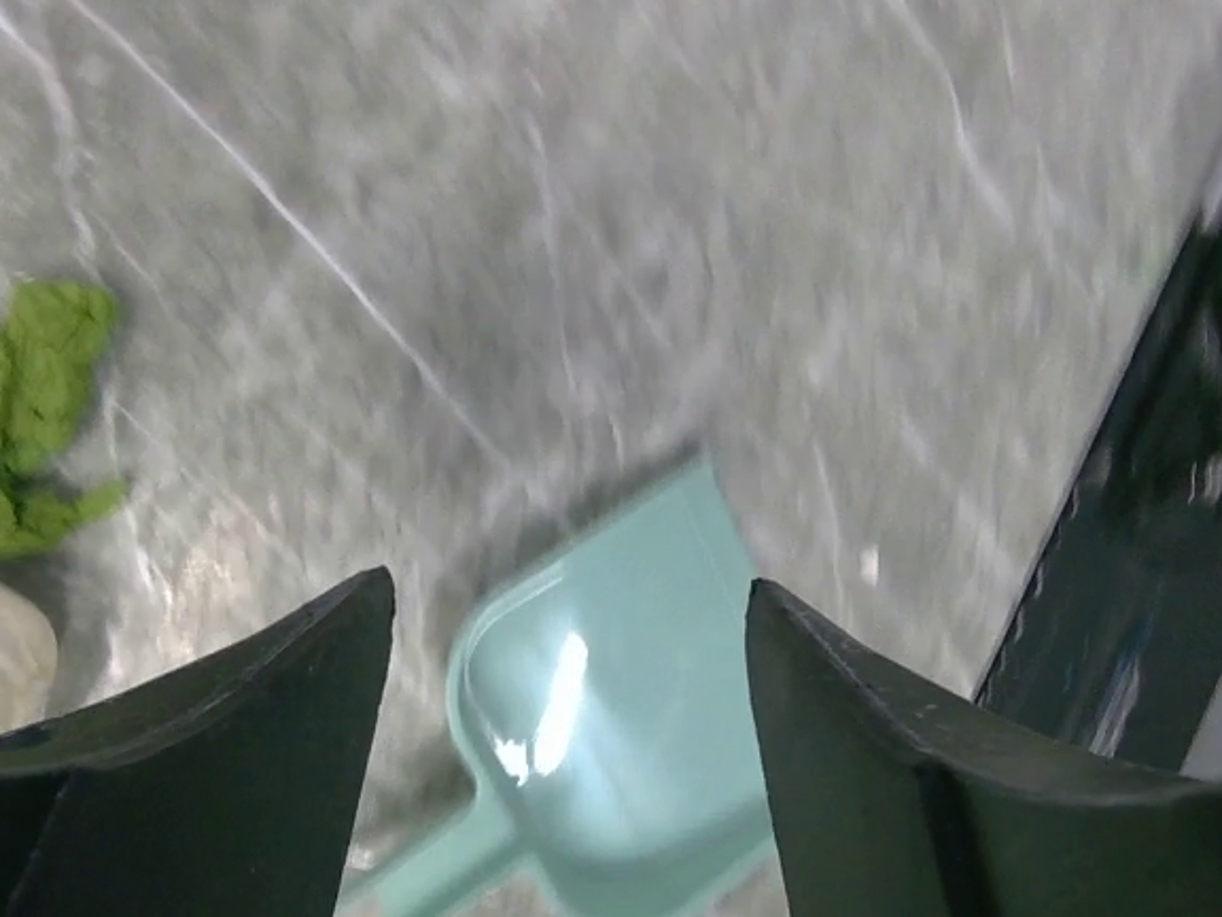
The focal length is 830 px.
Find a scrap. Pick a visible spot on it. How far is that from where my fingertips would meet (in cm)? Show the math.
Where the fingertips would meet: at (568, 596), depth ≈ 14.9 cm
Scrap: at (22, 408), depth ≈ 24.1 cm
Forward = object depth - fingertip depth = 24.1 - 14.9 = 9.2 cm
Right of the fingertips ≈ -16.4 cm
Down from the fingertips ≈ -4.4 cm
Straight-line distance = √(forward² + right² + down²) = √(9.2² + (-16.4)² + (-4.4)²) = 19.3 cm
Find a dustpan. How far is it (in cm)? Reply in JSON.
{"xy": [616, 727], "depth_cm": 31.0}
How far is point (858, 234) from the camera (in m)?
0.318
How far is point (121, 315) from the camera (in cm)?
25.6
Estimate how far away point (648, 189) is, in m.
0.295
